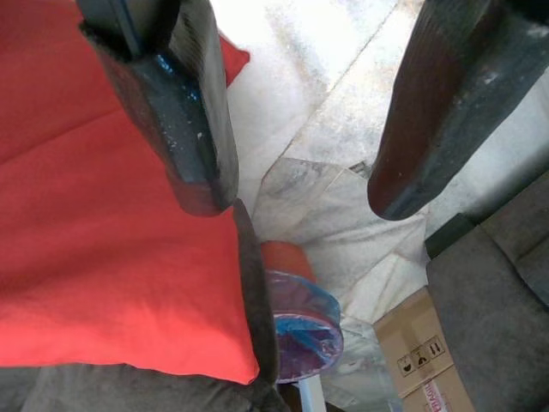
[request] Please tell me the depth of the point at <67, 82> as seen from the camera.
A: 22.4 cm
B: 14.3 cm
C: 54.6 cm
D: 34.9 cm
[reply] D
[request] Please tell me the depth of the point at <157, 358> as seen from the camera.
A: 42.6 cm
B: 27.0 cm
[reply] B
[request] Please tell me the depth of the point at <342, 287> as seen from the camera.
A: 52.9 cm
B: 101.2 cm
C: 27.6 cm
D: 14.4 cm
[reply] B
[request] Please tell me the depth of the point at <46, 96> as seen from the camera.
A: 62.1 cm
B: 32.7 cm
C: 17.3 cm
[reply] B
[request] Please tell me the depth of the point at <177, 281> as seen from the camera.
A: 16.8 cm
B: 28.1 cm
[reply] B
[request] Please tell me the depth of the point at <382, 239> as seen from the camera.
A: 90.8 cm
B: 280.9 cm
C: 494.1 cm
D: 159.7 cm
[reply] A
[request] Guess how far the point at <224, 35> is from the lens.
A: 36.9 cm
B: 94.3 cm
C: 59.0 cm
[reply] C
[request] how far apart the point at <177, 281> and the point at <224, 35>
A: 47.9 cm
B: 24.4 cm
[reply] A
